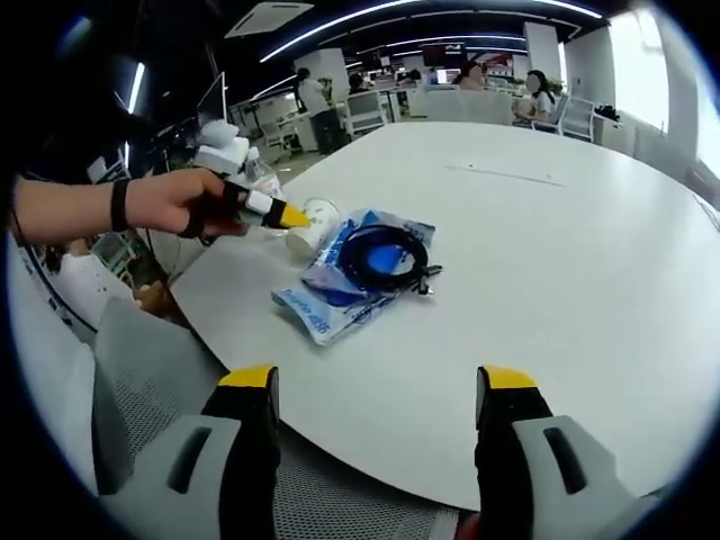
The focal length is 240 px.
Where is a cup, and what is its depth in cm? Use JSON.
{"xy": [304, 241], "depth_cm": 33.2}
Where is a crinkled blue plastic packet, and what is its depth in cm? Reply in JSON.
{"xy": [331, 306], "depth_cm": 27.4}
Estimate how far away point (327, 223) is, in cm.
35.5
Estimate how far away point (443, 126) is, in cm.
87.3
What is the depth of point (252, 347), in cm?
25.9
